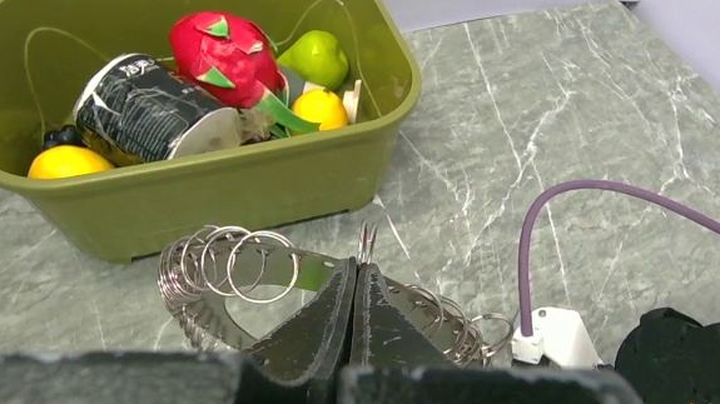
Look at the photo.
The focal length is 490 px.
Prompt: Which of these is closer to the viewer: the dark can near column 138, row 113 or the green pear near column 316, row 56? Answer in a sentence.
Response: Of the two, the dark can near column 138, row 113 and the green pear near column 316, row 56, the one nearest the camera is the dark can.

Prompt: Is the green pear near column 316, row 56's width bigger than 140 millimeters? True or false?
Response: false

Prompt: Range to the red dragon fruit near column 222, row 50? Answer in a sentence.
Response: The distance from the camera to the red dragon fruit near column 222, row 50 is 47.3 centimeters.

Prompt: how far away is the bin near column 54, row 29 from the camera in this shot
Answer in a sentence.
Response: The distance from the camera to the bin near column 54, row 29 is 51.6 centimeters.

